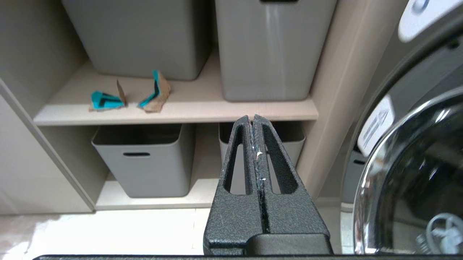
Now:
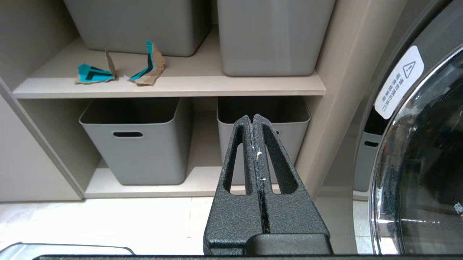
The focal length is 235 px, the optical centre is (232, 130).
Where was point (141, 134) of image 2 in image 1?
[148, 154]
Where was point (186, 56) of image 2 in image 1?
[189, 80]
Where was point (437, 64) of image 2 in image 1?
[404, 116]
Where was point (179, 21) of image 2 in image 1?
[183, 51]
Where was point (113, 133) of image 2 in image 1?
[123, 153]
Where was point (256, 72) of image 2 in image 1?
[254, 97]
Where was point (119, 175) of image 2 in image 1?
[128, 189]
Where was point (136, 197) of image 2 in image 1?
[144, 209]
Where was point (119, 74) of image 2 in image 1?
[128, 100]
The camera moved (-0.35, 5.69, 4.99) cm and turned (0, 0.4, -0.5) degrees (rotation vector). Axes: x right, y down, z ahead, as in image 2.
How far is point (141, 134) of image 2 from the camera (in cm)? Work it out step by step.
Match in image 1: (148, 154)
Lens distortion: small
With the camera's turn undone = (148, 154) rotated by (0, -0.4, 0.5) degrees = (146, 153)
Disparity in y = 153 - 134 = 19 px
Pixels from centre = 153 - 130 = 23 px
Depth = (focal length · move down - pixels from centre · move ahead) / disparity = (235 · 5.69 - 23 · 4.99) / 19 = (1337.15 - 114.77) / 19 = 1222.38 / 19 = 64.3 cm
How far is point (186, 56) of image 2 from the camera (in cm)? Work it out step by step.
Match in image 1: (189, 80)
Lens distortion: small
With the camera's turn undone = (189, 80) rotated by (0, -0.4, 0.5) degrees = (188, 80)
Disparity in y = 80 - 56 = 24 px
Pixels from centre = 80 - 130 = -50 px
Depth = (focal length · move down - pixels from centre · move ahead) / disparity = (235 · 5.69 - (-50) · 4.99) / 24 = (1337.15 - (-249.5)) / 24 = 1586.65 / 24 = 66.1 cm
